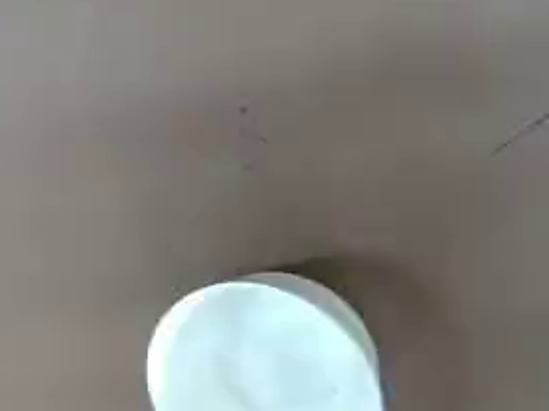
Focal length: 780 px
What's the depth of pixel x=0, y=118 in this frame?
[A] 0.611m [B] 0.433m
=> B
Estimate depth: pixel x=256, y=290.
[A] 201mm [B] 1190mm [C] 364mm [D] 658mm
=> C
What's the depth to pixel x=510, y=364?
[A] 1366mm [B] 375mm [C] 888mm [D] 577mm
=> B
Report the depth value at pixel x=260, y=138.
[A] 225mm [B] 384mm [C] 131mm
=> B
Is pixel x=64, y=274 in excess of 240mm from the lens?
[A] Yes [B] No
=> A
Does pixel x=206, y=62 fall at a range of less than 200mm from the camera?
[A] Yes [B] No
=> B
